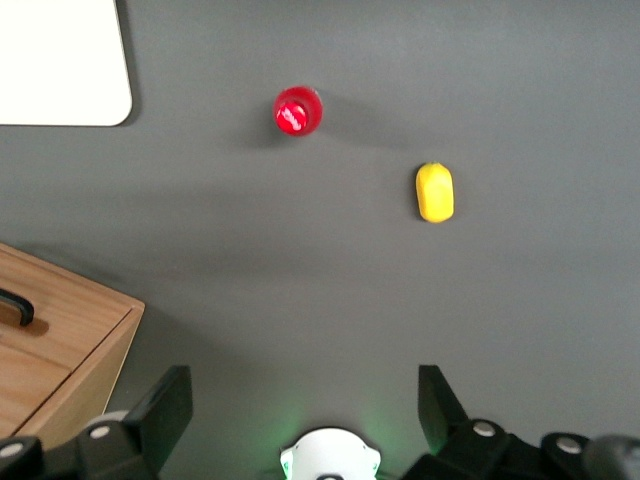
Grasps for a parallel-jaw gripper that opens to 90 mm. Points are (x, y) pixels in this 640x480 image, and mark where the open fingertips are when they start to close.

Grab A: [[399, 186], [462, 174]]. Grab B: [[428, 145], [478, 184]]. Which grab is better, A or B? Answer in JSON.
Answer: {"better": "A", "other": "slips"}

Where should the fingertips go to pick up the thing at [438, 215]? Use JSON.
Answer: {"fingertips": [[407, 172], [456, 209]]}

